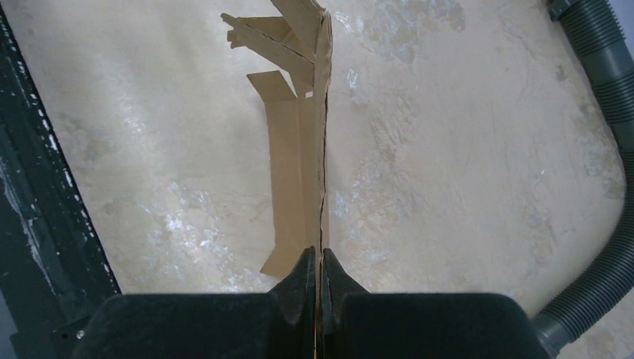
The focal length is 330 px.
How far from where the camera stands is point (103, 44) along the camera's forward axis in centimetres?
38.2

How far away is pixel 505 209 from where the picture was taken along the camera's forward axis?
43.2 cm

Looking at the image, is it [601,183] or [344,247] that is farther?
[601,183]

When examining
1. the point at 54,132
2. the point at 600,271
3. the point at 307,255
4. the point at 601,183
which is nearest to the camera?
the point at 307,255

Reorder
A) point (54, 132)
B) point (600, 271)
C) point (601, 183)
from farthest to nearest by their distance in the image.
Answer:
point (601, 183) > point (600, 271) > point (54, 132)

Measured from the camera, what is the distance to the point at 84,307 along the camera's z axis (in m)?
0.379

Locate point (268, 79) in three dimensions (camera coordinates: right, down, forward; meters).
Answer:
(-0.066, -0.127, 0.396)

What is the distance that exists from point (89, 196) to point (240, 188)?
177mm

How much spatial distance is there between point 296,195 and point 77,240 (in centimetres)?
26.2

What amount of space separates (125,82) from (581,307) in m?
0.625

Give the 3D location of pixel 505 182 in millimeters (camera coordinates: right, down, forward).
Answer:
(244, -2, 431)

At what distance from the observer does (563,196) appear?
44.0 centimetres

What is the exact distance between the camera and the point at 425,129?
420 mm

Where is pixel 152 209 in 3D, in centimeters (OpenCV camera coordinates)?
(-20.6, 3.0, 38.9)

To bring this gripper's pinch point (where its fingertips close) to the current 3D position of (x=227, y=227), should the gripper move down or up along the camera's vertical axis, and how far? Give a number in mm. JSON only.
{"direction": "down", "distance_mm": 27}

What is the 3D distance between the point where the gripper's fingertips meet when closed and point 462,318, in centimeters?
11.7

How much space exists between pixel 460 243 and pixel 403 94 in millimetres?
208

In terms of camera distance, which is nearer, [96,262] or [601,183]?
[96,262]

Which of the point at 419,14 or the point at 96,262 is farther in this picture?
the point at 419,14

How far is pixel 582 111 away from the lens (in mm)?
441

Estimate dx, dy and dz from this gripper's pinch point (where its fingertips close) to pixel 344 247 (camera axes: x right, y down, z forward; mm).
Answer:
(29, 54, 263)

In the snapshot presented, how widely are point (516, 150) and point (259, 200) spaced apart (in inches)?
13.61

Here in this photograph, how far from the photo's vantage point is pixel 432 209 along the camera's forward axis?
0.422 metres

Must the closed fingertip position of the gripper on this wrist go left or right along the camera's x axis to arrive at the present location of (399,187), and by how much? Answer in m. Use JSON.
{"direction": "right", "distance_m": 0.100}

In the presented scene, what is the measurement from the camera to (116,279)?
0.386 metres

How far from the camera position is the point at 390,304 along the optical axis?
34 mm

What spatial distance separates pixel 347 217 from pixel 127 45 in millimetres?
337
